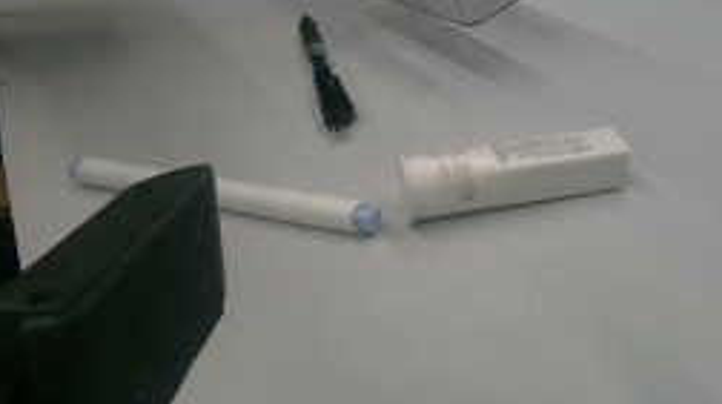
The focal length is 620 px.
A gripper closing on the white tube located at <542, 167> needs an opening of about 24 mm.
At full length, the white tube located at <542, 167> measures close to 88 mm.
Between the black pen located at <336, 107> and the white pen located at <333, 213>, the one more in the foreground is the white pen.
